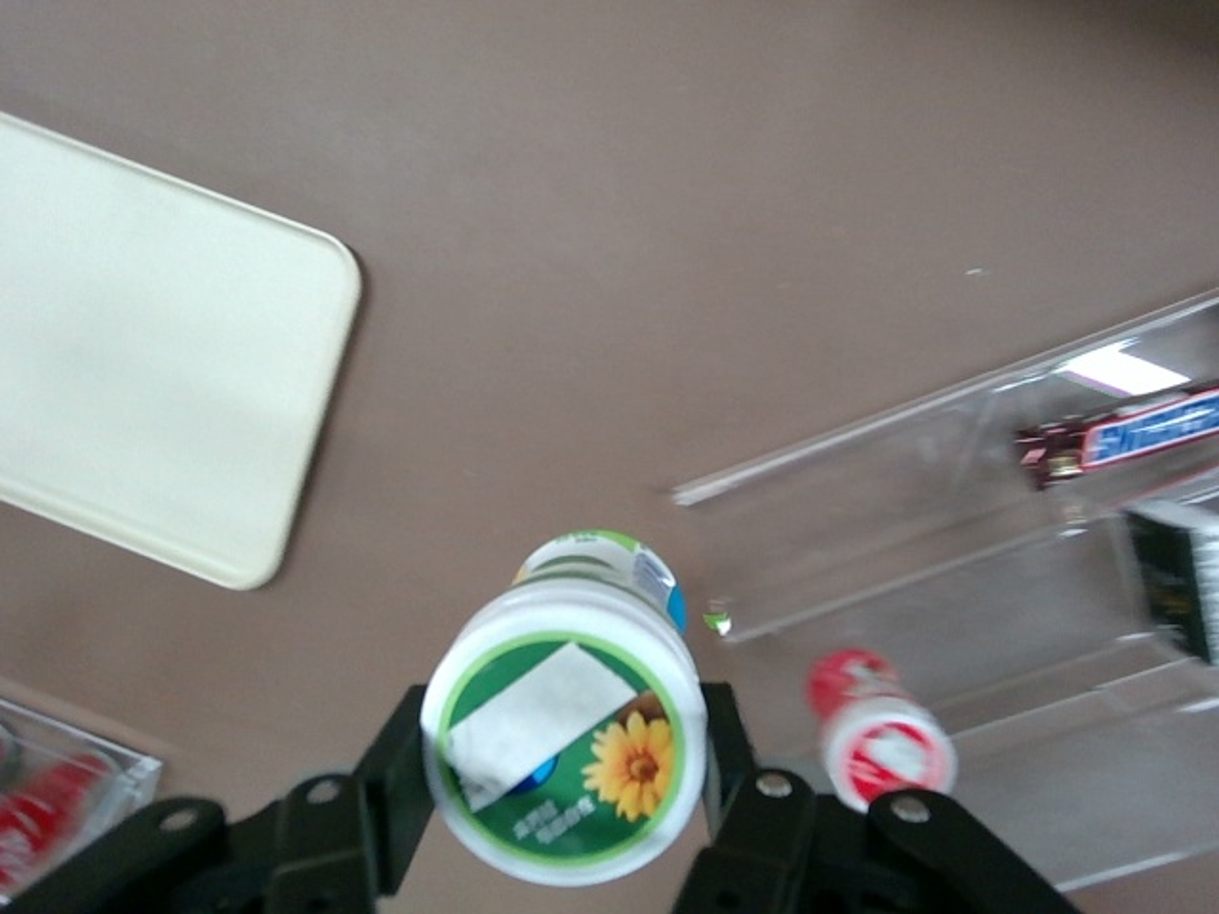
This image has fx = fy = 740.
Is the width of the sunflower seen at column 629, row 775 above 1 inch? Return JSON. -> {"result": false}
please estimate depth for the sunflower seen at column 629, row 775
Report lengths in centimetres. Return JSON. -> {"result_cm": 14}
